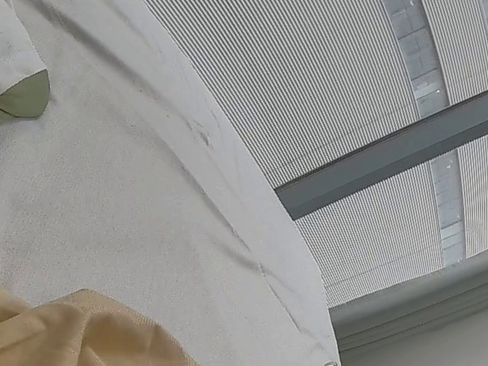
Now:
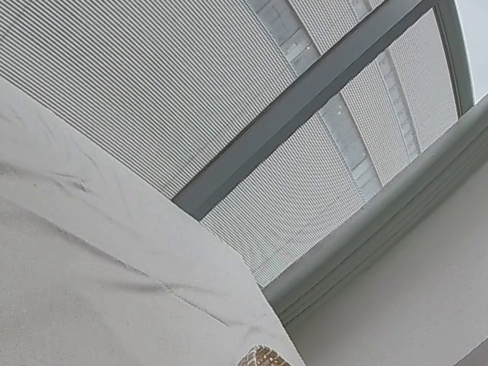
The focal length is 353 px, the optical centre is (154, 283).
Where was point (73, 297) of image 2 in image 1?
[182, 240]
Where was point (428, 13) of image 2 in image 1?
out of view
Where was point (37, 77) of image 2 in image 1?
[182, 22]
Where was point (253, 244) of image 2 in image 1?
[336, 263]
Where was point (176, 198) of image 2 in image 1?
[276, 191]
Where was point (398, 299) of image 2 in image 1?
out of view
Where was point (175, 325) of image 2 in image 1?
[261, 311]
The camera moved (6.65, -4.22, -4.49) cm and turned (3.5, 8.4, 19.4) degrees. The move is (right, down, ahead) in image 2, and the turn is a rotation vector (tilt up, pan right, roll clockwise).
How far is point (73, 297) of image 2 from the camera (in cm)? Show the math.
Match in image 1: (182, 240)
Lens distortion: small
Corrected for the turn = (182, 240) rotated by (-3.5, -8.4, -19.4) degrees = (119, 263)
Disparity in x = 119 - 73 = 46 px
Pixels from centre = 119 - 154 = -35 px
Depth = (focal length × move right - pixels from centre × move ahead) / disparity = (353 × 6.65 - (-35) × (-4.49)) / 46 = (2347.45 - 157.15) / 46 = 2190.3 / 46 = 47.6 cm
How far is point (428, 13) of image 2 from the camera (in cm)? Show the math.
Match in image 1: out of view, so can't triangulate
Depth ≈ 106.2 cm
